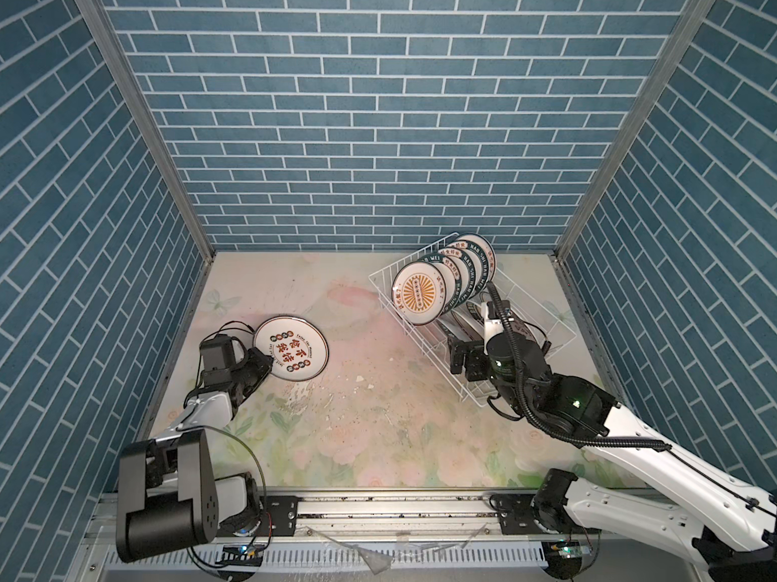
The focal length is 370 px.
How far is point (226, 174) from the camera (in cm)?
104.1
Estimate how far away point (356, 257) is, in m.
1.24
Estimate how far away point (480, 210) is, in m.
1.15
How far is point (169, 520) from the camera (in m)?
0.42
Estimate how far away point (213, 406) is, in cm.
58.6
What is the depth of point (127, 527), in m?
0.41
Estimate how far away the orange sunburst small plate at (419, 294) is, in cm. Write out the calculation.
Edges: (419, 262), (419, 325)
Physical size ≈ 17.8 cm
Apparent size = 325 − 262 = 63 px
Distance = focal length × physical size / apparent size = 370 × 17.8 / 63 = 104.5 cm
